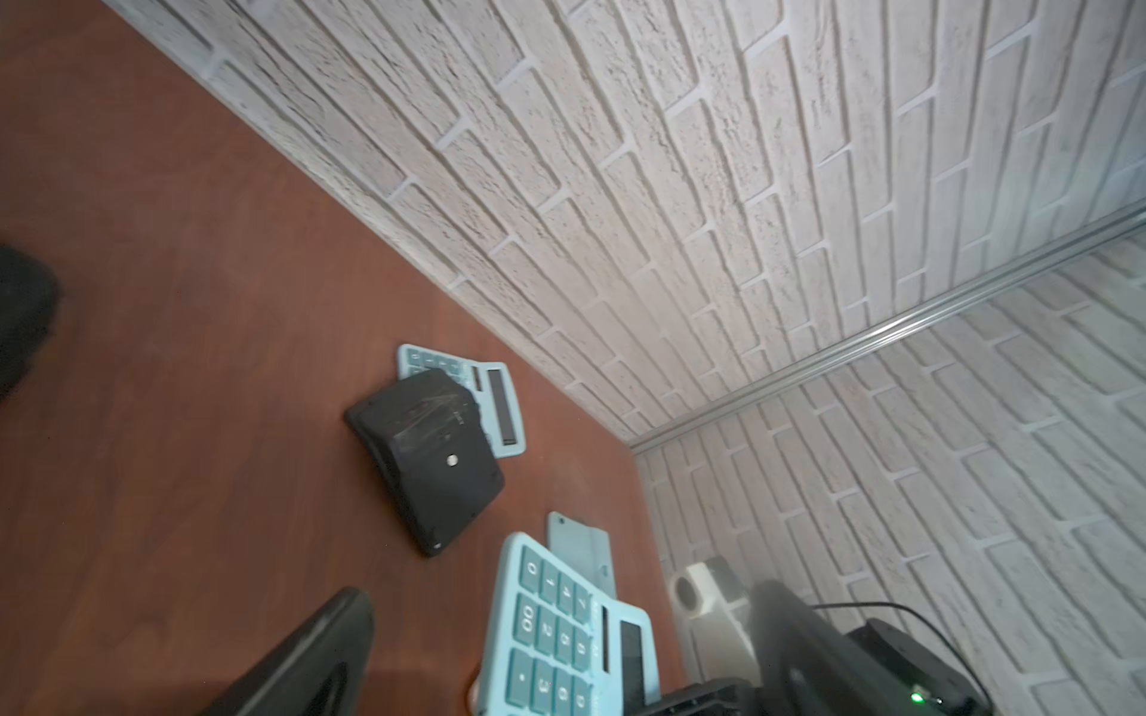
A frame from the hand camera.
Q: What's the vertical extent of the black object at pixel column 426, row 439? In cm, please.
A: 4.9 centimeters
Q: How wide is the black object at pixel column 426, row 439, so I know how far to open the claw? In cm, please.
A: 10.5 centimeters
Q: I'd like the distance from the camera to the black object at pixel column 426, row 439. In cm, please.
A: 36.1 centimeters
